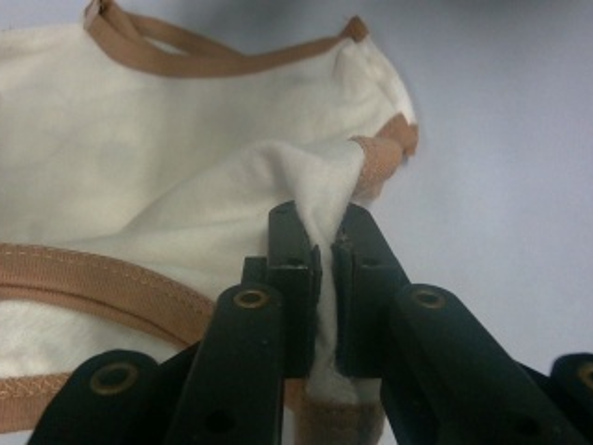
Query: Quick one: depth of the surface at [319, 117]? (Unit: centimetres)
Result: About 18.0 cm.
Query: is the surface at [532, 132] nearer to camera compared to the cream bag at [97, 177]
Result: Yes.
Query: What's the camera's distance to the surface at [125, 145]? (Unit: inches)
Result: About 7.6 in.
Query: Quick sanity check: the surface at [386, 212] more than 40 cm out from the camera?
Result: No.
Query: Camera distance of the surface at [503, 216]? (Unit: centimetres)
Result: About 15.8 cm.
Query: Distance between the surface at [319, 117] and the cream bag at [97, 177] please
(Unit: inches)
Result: About 4.3 in.
